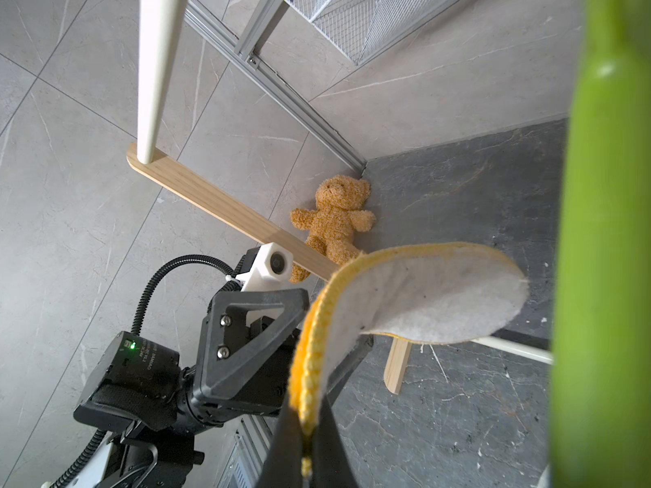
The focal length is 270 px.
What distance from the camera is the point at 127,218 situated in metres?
0.549

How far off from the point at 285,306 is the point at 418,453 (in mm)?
359

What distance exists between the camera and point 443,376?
1.343 feet

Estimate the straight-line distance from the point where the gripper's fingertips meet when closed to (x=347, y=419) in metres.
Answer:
0.471

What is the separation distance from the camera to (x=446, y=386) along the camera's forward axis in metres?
0.400

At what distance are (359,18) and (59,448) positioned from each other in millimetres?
903

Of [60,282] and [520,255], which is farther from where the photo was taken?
[60,282]

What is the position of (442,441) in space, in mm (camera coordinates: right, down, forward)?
(154, 245, 375)

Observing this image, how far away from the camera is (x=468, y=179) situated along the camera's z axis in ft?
1.711

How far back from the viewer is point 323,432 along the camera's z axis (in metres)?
0.071

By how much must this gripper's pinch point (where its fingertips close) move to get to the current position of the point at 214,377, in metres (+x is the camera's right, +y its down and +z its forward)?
(-0.062, 0.025, 0.066)

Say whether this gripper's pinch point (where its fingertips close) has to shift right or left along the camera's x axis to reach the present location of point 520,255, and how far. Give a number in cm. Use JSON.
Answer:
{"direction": "right", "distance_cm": 27.9}

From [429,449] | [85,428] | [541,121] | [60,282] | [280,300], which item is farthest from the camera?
[85,428]

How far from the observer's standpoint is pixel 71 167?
0.493 meters

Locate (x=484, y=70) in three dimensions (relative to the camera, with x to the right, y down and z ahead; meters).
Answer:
(0.250, -0.256, 0.451)

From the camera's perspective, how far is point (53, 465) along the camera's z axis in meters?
0.511

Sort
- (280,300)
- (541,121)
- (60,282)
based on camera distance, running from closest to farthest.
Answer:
(280,300) < (541,121) < (60,282)

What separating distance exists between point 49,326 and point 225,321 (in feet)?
1.858

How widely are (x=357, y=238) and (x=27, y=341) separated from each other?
695 millimetres

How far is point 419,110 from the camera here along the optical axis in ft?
1.883

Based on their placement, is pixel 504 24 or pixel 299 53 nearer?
pixel 504 24

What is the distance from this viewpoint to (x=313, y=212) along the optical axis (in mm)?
714

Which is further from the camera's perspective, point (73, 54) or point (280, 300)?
point (73, 54)

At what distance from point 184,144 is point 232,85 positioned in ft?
0.589

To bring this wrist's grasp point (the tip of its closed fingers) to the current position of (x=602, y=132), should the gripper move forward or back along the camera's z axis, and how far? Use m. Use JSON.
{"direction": "back", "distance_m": 0.042}

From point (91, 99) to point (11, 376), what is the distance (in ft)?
1.667

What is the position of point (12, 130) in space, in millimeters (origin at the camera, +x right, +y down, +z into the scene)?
(-552, -186, 446)
